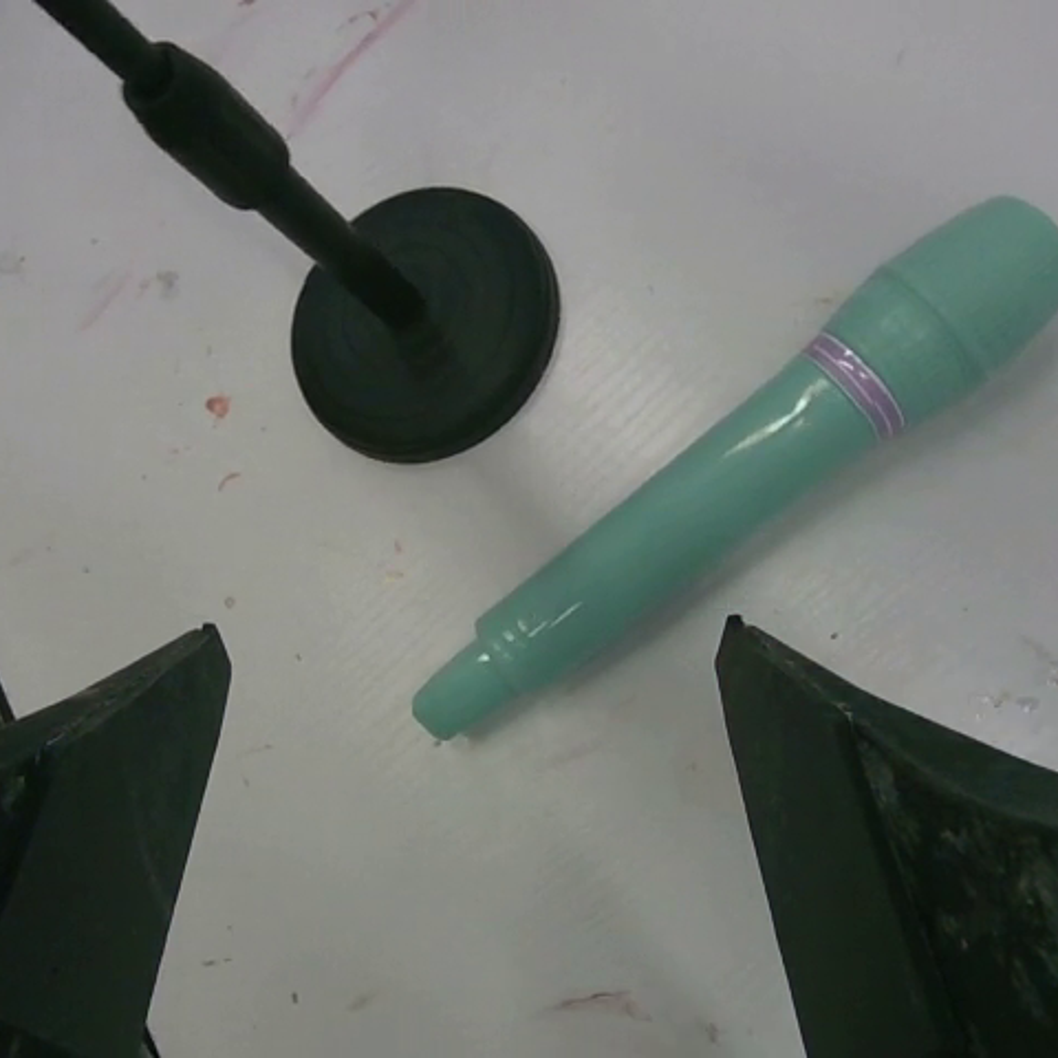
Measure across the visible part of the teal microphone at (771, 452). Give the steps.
Physical span ≈ 23.4 cm
Endpoints: (427, 728), (1055, 225)
Apparent span = √((1055 − 427)² + (728 − 225)²) = 805 px
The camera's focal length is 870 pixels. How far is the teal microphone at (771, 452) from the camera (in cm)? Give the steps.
Distance from the camera = focal length × physical span / apparent span = 870 × 23.4 / 805 = 25.3 cm
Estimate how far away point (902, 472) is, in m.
0.268
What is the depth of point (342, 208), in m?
0.369
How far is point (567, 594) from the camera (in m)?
0.266
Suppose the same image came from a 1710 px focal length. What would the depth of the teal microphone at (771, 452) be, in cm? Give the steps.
Distance from the camera = focal length × physical span / apparent span = 1710 × 23.4 / 805 = 49.7 cm
